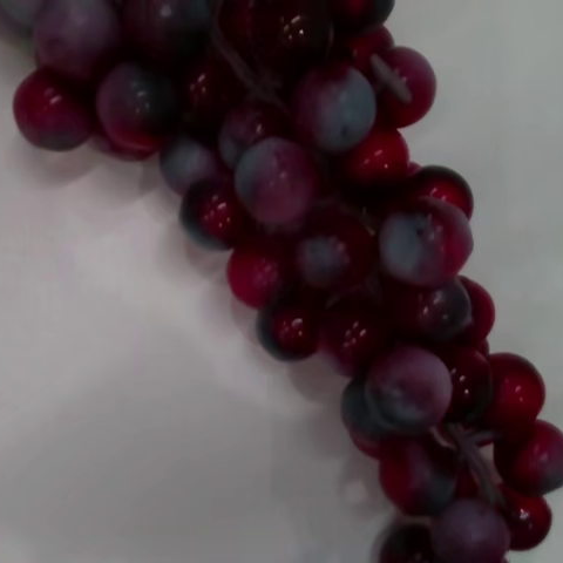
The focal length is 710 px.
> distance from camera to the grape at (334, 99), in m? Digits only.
0.145
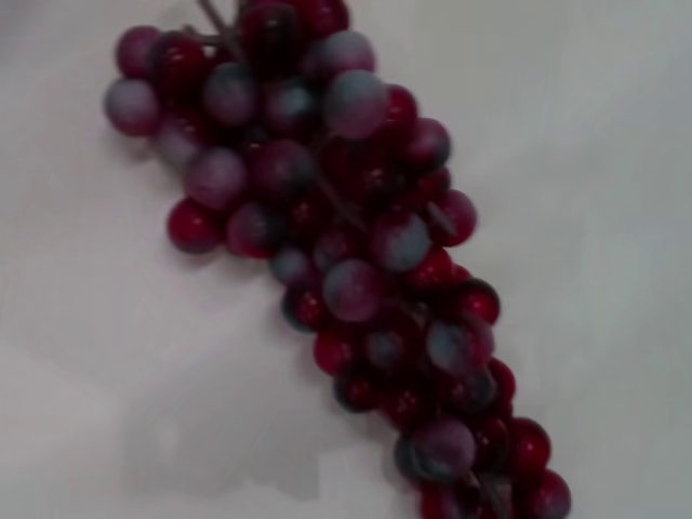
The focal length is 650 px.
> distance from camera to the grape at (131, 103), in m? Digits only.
0.194
